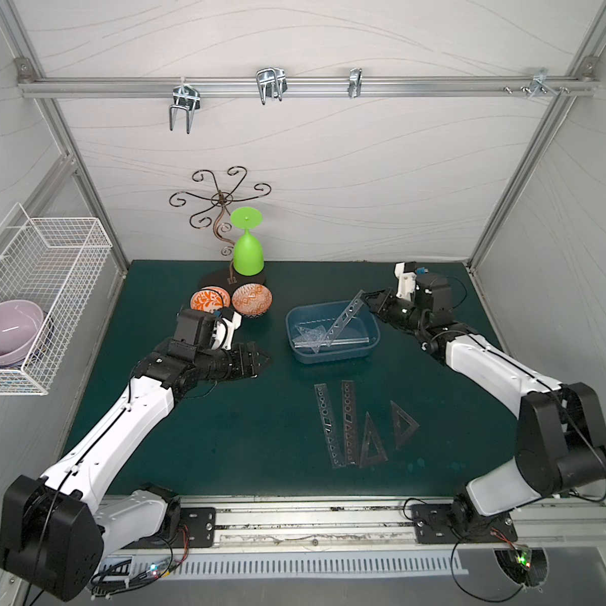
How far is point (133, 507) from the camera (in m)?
0.575
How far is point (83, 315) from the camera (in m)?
0.705
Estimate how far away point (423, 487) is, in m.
0.818
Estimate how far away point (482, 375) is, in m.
0.574
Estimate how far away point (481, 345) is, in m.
0.600
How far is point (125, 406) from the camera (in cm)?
50.4
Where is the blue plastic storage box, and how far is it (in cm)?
(333, 331), 91.0 cm
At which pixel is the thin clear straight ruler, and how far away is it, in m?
(315, 342), 1.024 m
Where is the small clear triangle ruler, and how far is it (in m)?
(404, 424), 0.893 m
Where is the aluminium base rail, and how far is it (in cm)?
(200, 522), 75.4 cm
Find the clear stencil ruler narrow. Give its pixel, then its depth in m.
(349, 441), 0.868 m
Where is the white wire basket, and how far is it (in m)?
(40, 275), 0.770 m
